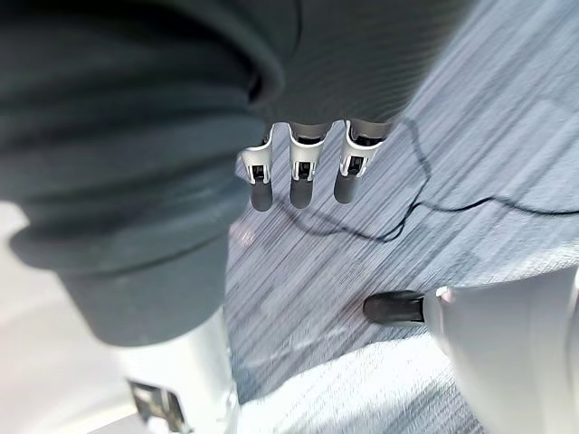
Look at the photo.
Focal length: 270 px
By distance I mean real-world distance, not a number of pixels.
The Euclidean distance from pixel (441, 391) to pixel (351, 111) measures 597 millimetres.
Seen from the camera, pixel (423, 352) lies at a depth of 521 millimetres.
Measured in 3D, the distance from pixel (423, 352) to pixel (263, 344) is 329 millimetres.
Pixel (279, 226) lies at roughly 660 millimetres from the camera.
